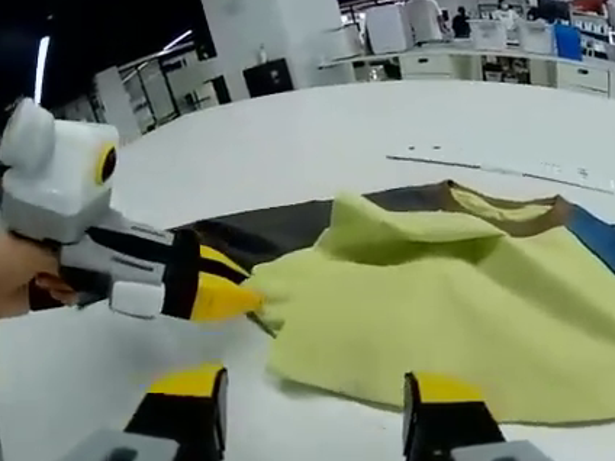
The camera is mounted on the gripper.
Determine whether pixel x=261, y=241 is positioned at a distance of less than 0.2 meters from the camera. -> no
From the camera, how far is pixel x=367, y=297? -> Around 0.187 meters.
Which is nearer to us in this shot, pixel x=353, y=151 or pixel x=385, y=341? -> Pixel x=385, y=341 is the nearer one.
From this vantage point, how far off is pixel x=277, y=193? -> Roughly 0.376 meters.
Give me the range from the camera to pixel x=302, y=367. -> Pixel x=302, y=367 sits about 0.161 meters away.
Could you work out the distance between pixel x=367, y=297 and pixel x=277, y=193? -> Around 0.221 meters.
